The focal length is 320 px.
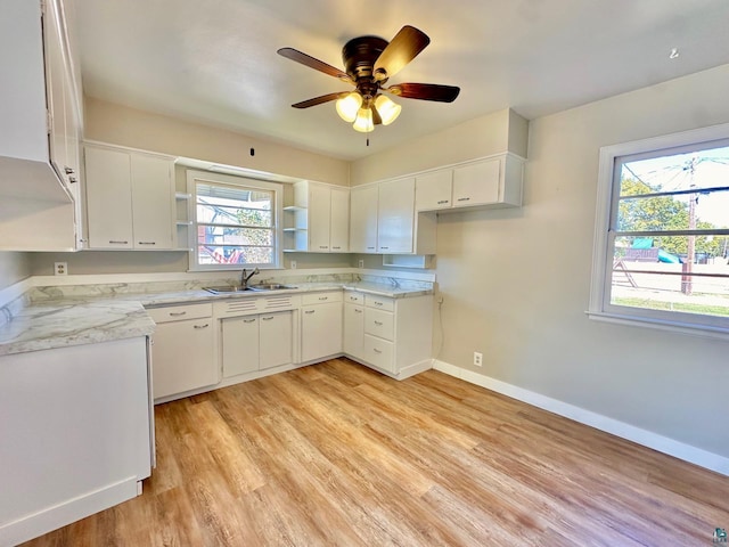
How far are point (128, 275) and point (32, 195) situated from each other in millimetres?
1531

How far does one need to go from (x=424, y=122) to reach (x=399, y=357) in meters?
2.36

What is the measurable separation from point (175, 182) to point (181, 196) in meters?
0.24

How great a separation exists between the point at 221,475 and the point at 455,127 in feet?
11.1

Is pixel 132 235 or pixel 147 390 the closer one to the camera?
pixel 147 390

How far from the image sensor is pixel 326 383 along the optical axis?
3322 millimetres

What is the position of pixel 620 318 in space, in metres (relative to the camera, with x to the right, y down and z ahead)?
(1.95, 0.34, 2.45)

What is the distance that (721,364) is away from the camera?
208 cm

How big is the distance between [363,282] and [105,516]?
339 cm

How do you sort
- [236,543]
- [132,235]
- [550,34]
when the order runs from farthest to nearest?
1. [132,235]
2. [550,34]
3. [236,543]

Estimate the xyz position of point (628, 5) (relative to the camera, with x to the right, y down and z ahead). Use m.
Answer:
(1.29, -1.31, 1.58)

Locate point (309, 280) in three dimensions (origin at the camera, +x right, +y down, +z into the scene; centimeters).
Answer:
(-74, 10, 434)

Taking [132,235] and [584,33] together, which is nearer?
[584,33]

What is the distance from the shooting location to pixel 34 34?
3.18 feet

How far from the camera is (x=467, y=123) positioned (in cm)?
302

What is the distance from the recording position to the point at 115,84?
2457 millimetres

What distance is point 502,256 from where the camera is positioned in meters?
3.11

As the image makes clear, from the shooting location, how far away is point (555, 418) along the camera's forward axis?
2691 millimetres

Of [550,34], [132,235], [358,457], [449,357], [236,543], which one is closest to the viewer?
[236,543]

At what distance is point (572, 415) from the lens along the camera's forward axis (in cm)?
269

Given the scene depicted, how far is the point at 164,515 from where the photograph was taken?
1.67 metres

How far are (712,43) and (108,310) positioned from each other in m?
4.01

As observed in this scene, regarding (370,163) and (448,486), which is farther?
(370,163)
